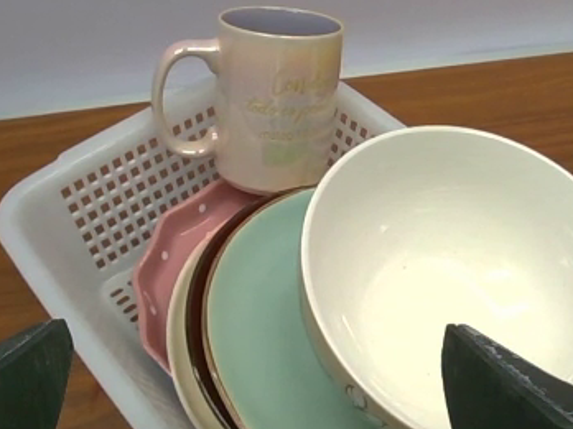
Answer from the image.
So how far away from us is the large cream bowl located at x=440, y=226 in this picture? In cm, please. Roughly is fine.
approx. 38 cm
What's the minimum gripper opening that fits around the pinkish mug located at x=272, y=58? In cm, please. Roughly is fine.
approx. 12 cm
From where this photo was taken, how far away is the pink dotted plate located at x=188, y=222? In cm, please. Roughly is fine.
approx. 47 cm
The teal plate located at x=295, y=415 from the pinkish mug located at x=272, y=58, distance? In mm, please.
approx. 218 mm
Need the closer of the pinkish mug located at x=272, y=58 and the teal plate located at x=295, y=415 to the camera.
the teal plate
